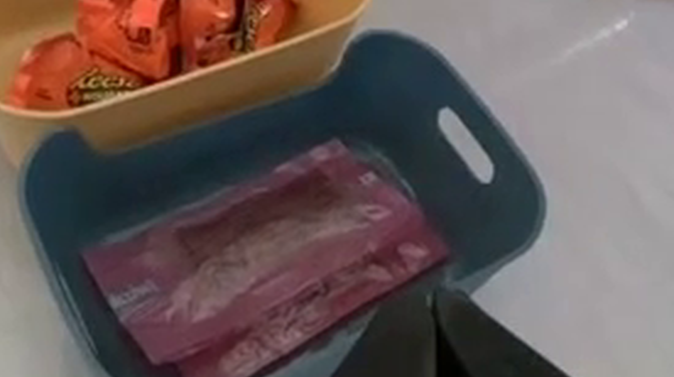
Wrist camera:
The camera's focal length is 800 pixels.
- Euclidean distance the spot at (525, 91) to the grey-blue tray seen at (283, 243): 6 inches
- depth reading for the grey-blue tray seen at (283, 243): 12 inches
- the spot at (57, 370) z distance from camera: 11 inches
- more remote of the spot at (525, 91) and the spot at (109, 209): the spot at (525, 91)
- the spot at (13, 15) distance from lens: 13 inches
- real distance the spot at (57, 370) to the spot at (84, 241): 2 inches
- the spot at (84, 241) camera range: 11 inches
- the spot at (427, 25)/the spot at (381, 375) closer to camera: the spot at (381, 375)
